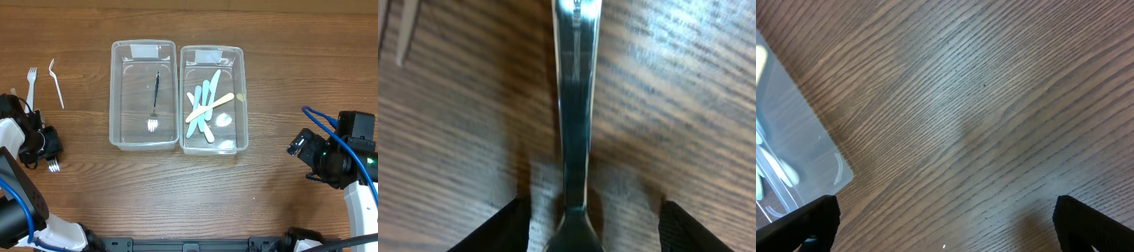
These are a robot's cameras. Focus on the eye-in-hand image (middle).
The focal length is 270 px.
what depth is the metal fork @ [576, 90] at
approx. 7.9 centimetres
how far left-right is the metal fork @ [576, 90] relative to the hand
left by 0.5 centimetres
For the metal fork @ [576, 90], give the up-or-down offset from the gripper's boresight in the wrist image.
up by 4.4 centimetres
